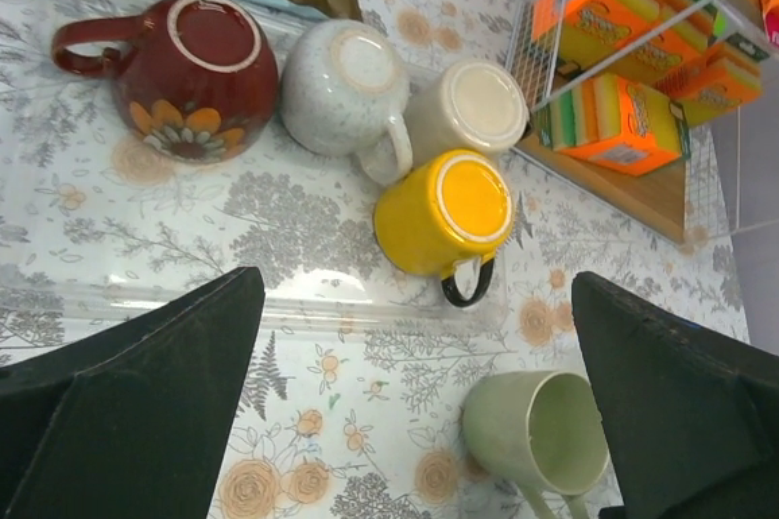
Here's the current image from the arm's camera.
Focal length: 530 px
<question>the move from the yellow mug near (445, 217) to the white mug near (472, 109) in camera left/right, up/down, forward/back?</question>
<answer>right 2.3 centimeters / up 8.5 centimeters / forward 3.8 centimeters</answer>
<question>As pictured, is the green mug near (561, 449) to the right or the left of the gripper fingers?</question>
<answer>right</answer>
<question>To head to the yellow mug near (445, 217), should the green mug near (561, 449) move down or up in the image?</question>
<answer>up</answer>
